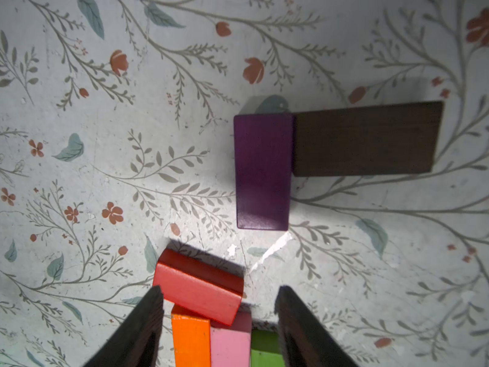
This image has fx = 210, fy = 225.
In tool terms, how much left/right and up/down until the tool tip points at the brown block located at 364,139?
right 6.4 cm, then up 6.1 cm
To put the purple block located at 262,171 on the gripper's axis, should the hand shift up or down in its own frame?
up
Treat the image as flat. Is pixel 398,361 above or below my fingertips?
below
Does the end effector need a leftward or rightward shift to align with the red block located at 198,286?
left
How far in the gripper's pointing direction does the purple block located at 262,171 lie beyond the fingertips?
approximately 3.4 cm
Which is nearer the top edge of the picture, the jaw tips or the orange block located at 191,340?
the jaw tips
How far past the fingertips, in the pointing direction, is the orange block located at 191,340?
approximately 2.4 cm
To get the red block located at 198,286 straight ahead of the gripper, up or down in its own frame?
down
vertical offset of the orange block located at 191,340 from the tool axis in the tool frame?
down 7.9 cm
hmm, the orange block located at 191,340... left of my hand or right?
left
